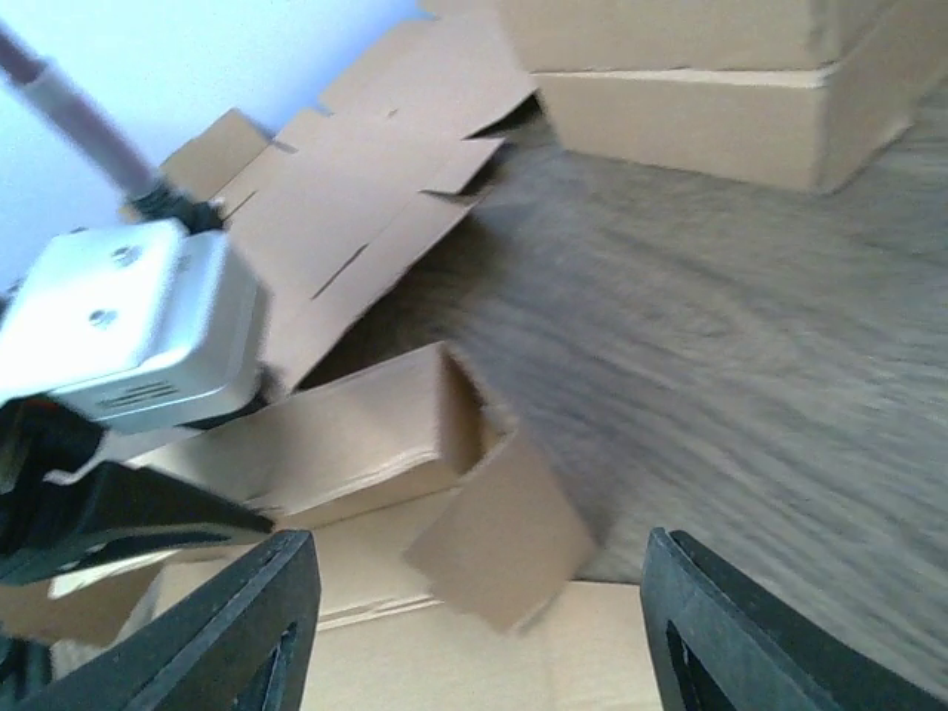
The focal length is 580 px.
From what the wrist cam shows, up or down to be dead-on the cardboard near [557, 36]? up
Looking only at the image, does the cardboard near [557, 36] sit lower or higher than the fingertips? higher
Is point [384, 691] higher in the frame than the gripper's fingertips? no
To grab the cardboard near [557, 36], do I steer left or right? right
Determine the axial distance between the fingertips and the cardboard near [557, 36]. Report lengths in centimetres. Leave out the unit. 29.7
